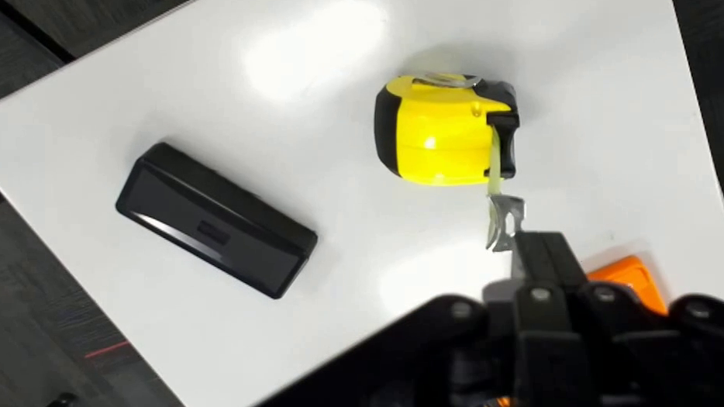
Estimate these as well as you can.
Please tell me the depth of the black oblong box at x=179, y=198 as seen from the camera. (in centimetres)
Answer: about 36.0cm
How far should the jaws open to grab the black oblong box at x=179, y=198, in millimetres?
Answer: about 53mm
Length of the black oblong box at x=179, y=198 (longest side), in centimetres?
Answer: about 12.0cm
